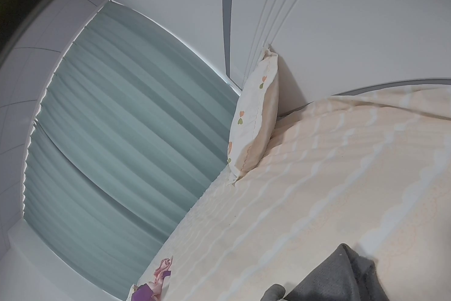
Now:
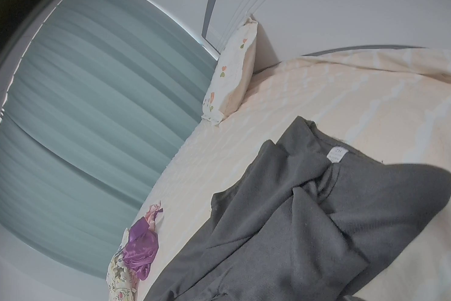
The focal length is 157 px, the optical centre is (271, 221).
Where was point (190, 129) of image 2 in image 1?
[216, 171]
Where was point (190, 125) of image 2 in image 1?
[217, 166]
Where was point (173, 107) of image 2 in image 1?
[201, 146]
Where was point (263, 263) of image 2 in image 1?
out of view
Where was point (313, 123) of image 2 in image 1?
[368, 262]
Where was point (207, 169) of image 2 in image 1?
[211, 253]
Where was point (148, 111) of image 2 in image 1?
[176, 148]
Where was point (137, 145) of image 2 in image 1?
[165, 181]
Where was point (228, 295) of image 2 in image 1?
out of view
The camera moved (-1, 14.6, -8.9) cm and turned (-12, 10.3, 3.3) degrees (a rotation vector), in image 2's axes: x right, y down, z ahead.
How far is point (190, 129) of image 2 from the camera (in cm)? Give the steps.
In image 1: (216, 171)
Lens distortion: too large to triangulate
Depth by eye ≈ 122.7 cm
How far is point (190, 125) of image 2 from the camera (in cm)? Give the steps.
In image 1: (217, 166)
Lens distortion: too large to triangulate
Depth by eye ≈ 120.9 cm
